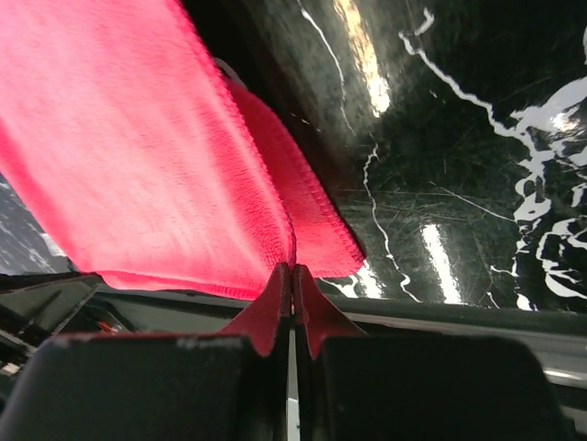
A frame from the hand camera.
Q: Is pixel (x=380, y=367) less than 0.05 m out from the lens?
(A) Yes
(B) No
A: A
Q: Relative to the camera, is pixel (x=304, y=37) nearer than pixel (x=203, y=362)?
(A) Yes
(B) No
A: B
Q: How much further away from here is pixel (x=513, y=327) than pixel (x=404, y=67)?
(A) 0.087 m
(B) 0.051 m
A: B
